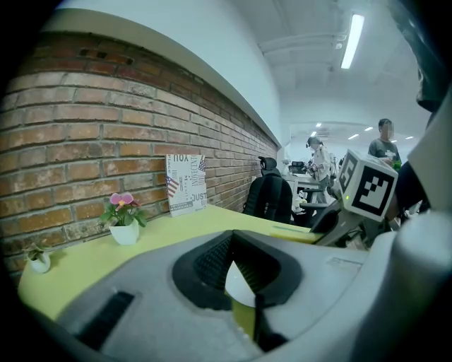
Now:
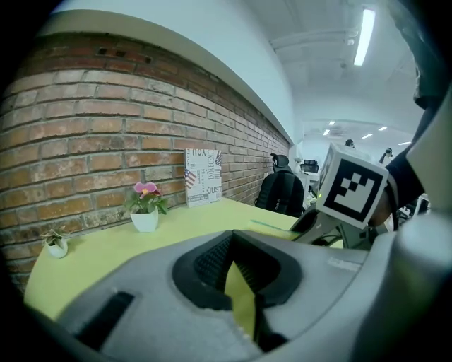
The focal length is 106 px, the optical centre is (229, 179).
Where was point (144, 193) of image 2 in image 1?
[120, 205]
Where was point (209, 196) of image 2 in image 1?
[193, 204]
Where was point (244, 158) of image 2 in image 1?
[230, 162]
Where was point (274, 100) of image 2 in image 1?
[261, 102]
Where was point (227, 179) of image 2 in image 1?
[213, 184]
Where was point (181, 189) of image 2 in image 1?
[163, 198]
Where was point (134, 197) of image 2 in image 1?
[111, 209]
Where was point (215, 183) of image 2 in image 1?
[199, 190]
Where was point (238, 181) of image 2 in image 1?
[225, 186]
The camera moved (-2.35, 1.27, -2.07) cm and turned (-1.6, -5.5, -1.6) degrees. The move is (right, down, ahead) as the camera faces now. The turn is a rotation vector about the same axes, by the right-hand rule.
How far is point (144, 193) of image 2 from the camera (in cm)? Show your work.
Match in image 1: (120, 205)
Lens distortion: too large to triangulate
Estimated depth ≈ 23.8 cm
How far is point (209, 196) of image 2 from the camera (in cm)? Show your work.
Match in image 1: (193, 204)
Lens distortion: small
Without the rotation = (193, 204) rotated by (1.6, 5.5, 1.6) degrees = (204, 199)
Shift in x = 204 - 209 = -5 px, too small to triangulate
Estimated depth ≈ 49.3 cm
